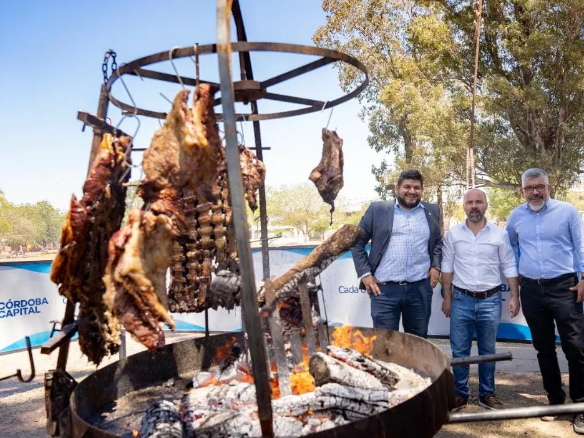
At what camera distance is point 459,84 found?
21565mm

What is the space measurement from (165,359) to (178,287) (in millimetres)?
1240

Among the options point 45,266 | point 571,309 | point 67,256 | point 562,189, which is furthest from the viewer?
point 562,189

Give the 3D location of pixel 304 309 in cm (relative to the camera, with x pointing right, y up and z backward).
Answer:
(10, -72, -331)

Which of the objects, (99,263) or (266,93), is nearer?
(99,263)

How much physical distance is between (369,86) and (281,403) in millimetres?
23922

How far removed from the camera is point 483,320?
4.46 metres

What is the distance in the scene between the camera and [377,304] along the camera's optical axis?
14.5 feet

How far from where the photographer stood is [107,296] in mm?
2022

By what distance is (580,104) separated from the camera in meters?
17.7

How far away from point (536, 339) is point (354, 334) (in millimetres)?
2039

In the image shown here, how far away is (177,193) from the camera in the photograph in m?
2.60

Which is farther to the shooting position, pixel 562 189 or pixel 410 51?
pixel 410 51

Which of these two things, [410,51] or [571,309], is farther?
[410,51]

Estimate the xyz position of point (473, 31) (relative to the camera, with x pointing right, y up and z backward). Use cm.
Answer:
(870, 900, -1996)

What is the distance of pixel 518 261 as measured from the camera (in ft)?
15.1

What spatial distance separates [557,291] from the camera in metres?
4.13

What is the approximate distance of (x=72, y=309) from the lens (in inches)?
107

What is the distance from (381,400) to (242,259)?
5.25 ft

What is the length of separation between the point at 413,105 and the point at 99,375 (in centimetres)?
1999

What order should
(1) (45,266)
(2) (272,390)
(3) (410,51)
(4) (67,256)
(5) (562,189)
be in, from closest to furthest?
(4) (67,256) → (2) (272,390) → (1) (45,266) → (5) (562,189) → (3) (410,51)

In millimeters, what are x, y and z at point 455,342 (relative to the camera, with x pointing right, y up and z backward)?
(1813, -1377, -4620)

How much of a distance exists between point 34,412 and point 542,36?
20.3m
